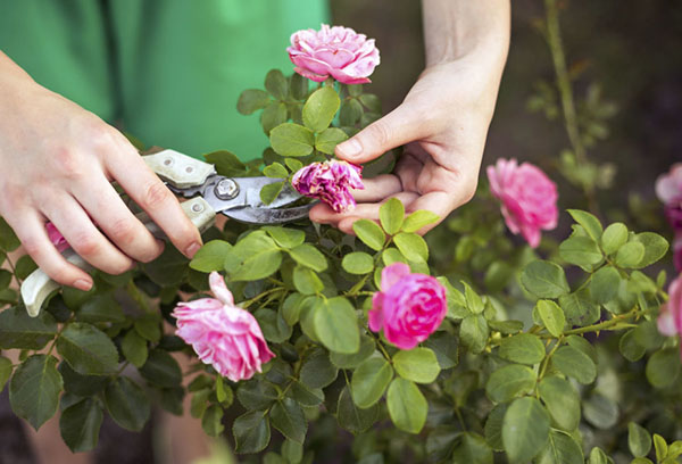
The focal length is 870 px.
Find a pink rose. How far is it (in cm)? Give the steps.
Pixel: (223, 332)
Edges: (193, 300), (258, 371)
Size in pixels = √((258 - 193)² + (371 - 300)²) = 96 px
Physical size ≈ 5.7 cm
Depth = focal length · physical size / size in pixels = 870 · 5.7 / 96 = 51.7 cm
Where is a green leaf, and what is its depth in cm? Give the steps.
Pixel: (35, 389)
Edges: (31, 424), (41, 355)
Size in pixels = √((41 - 31)² + (424 - 355)²) = 70 px
Physical size ≈ 4.7 cm
Depth = focal length · physical size / size in pixels = 870 · 4.7 / 70 = 58.4 cm
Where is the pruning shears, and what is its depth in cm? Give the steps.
Pixel: (196, 209)
Edges: (23, 282), (280, 180)
Size in pixels = √((280 - 23)² + (282 - 180)²) = 277 px
Physical size ≈ 19.2 cm
Depth = focal length · physical size / size in pixels = 870 · 19.2 / 277 = 60.3 cm
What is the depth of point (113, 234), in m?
0.561
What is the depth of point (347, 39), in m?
0.602
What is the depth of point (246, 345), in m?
0.523
